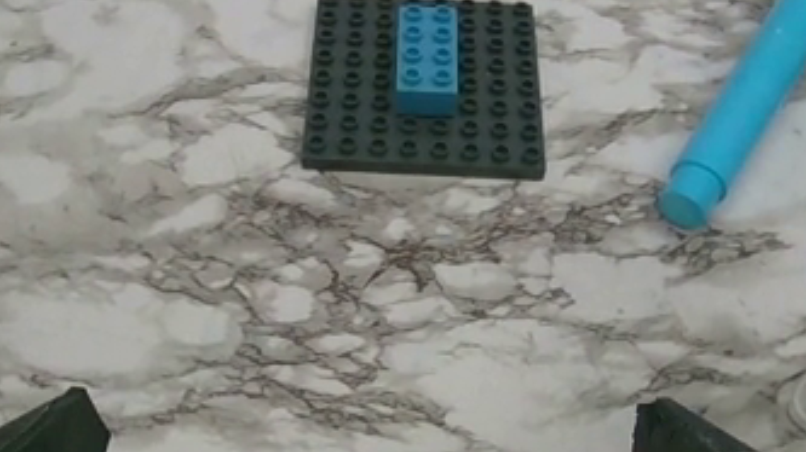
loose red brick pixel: not in view
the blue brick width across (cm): 3
